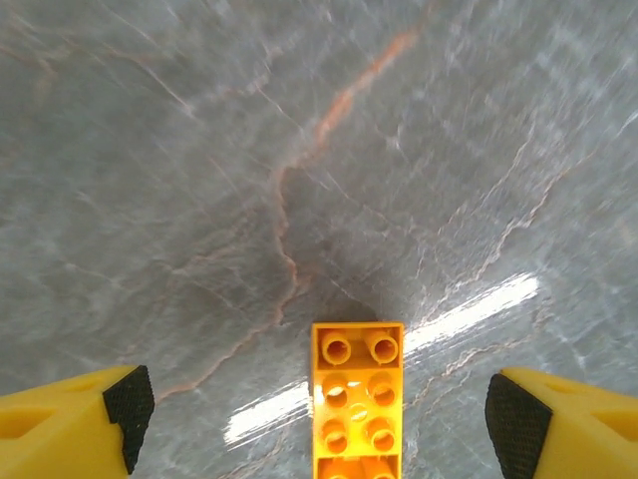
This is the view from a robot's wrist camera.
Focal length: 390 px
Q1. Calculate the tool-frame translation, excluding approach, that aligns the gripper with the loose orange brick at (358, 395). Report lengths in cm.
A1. right 1.4, then down 3.5

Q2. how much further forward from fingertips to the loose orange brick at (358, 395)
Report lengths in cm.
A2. 2.9

